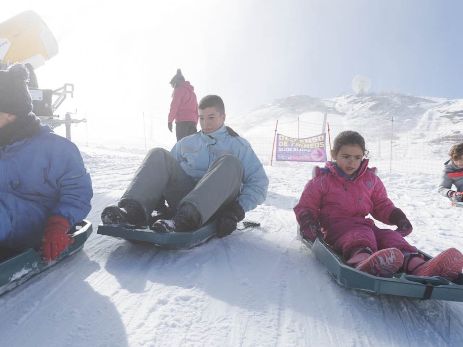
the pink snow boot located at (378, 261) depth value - 4.4 ft
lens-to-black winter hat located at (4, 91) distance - 5.1 ft
